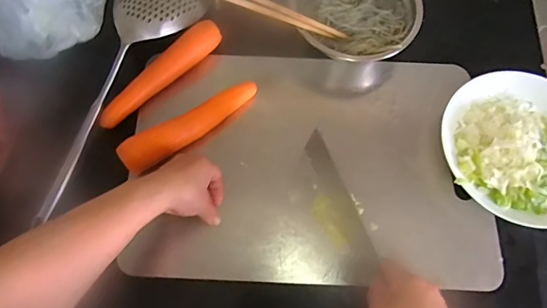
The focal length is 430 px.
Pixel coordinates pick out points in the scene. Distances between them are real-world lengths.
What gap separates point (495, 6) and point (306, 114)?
0.331 metres

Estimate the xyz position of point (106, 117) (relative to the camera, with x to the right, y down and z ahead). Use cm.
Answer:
(-20.9, -4.5, 52.3)

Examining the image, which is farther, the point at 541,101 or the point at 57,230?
the point at 541,101

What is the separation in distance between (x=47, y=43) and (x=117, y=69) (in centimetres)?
11.2

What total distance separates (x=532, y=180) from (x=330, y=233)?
9.43 inches

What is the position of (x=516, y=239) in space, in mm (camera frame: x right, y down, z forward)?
(290, 101, 536)

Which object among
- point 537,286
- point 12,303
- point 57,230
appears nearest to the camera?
point 12,303

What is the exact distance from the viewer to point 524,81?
57.4cm

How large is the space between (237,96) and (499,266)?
373mm

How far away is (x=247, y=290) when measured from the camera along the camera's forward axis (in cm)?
96.1

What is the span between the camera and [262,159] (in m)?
0.548

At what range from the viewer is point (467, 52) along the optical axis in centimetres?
63.8

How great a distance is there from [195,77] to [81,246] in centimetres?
29.5

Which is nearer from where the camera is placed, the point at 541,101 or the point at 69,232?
the point at 69,232

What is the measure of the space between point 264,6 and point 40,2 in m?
0.290

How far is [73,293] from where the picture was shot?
329 millimetres

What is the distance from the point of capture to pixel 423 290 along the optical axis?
0.390 metres

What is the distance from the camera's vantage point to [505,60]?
62.3 centimetres

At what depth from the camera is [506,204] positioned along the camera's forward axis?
52.2 cm

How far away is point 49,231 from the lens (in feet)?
1.062

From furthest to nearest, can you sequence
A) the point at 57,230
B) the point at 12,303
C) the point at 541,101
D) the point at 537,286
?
the point at 541,101
the point at 537,286
the point at 57,230
the point at 12,303

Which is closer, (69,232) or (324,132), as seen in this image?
(69,232)

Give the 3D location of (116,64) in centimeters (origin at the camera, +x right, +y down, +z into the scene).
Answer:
(-19.9, -11.3, 52.7)
